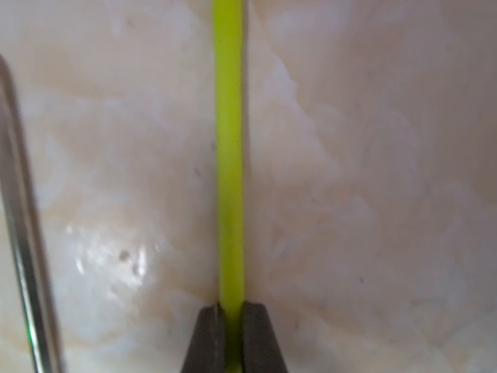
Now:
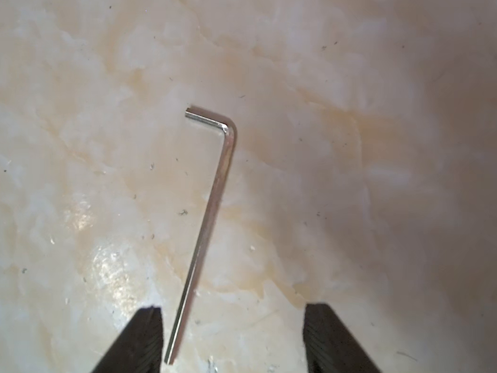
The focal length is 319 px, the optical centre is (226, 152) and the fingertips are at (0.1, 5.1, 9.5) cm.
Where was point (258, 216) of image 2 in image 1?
[112, 198]
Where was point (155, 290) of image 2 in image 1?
out of view
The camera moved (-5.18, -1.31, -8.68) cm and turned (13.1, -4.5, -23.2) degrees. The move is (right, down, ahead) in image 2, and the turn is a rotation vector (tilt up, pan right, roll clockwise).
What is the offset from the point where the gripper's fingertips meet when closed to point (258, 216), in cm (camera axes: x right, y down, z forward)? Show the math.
Match in image 1: (112, 198)
Lens distortion: small
Corrected for the turn = (112, 198) rotated by (-13.1, 4.5, 23.2) degrees = (111, 226)
Parallax in x = 111 - 258 = -147 px
Pixels from centre = 111 - 226 = -115 px
Depth = (focal length * move right - pixels from centre * move ahead) / parallax = (319 * (-5.18) - (-115) * (-8.68)) / (-147) = (-1652.42 - 998.2) / (-147) = -2650.62 / (-147) = 18.0 cm
Right of the camera ~ 1.8 cm
Down from the camera ~ 3.4 cm
From the fingertips = (right, down, depth) - fingertips = (1.8, 3.4, 18.0) - (0.1, 5.1, 9.5) = (1.7, -1.7, 8.5) cm
Between the fingers? no
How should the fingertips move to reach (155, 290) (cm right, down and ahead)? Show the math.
Match in image 1: out of view, so can't triangulate
Depth ~ 18.0 cm
Right of the camera ~ -4.0 cm
Down from the camera ~ 7.3 cm
From the fingertips = (right, down, depth) - fingertips = (-4.0, 7.3, 18.0) - (0.1, 5.1, 9.5) = (-4.1, 2.2, 8.5) cm
Between the fingers? no
